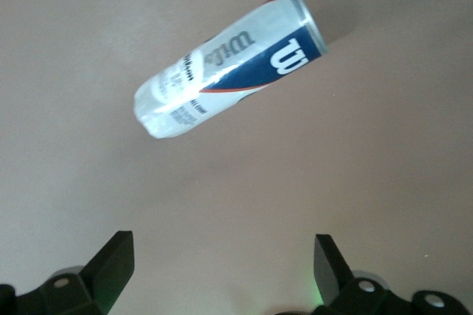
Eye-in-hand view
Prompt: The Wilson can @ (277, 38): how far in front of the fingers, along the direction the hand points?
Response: 0.129 m forward.

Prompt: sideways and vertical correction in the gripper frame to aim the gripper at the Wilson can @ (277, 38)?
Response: You'd move 0.041 m right and 0.140 m up.

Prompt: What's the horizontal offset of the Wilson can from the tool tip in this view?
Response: It's 0.041 m right.

